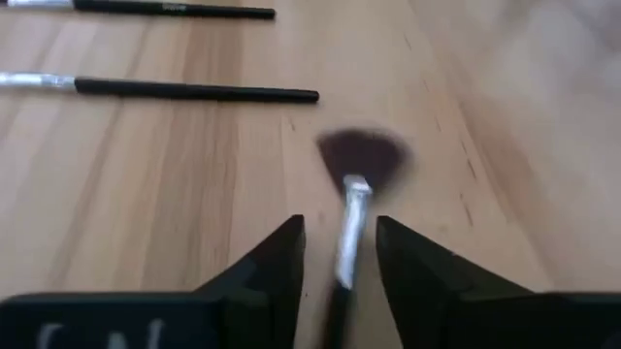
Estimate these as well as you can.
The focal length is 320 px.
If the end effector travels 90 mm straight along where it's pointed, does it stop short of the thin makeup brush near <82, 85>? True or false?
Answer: false
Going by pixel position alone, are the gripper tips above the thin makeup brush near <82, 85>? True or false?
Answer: false
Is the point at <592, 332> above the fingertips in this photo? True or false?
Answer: false
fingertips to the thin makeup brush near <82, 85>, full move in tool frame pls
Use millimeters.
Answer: left 107 mm, then up 47 mm, then forward 40 mm
